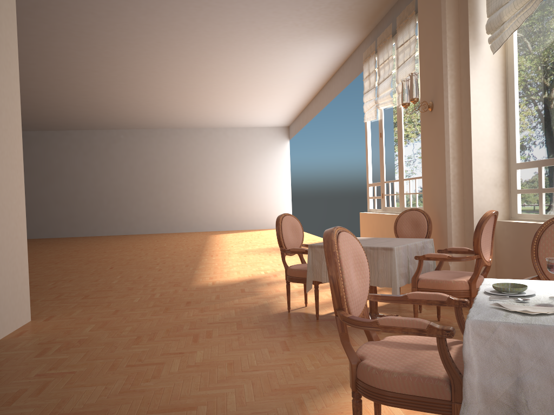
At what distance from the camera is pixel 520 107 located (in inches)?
167

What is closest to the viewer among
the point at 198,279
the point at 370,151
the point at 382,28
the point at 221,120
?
the point at 198,279

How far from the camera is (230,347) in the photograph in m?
3.49

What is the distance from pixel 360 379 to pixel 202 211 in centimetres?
1706

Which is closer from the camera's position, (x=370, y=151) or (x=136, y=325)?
(x=136, y=325)

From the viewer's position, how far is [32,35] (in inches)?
318

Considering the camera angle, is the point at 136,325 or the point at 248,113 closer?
the point at 136,325

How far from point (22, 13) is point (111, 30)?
133 centimetres

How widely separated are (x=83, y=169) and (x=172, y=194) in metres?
3.43

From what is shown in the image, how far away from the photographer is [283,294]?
17.7ft

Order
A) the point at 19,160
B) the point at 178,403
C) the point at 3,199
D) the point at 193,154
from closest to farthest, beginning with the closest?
the point at 178,403 → the point at 3,199 → the point at 19,160 → the point at 193,154

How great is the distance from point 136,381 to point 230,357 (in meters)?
0.64

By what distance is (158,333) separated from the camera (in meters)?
3.94

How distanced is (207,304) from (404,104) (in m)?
2.90

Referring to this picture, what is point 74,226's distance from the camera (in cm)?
1802

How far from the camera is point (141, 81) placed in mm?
11340

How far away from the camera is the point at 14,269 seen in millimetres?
4241

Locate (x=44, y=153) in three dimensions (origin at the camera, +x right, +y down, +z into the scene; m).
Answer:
(-8.64, -2.22, 17.85)

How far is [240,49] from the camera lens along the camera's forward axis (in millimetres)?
9209

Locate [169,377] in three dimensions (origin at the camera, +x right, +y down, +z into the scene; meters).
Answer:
(-0.65, 1.00, 2.91)

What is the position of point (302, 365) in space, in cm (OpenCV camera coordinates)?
(16, 97, 304)

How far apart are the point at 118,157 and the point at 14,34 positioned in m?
14.2
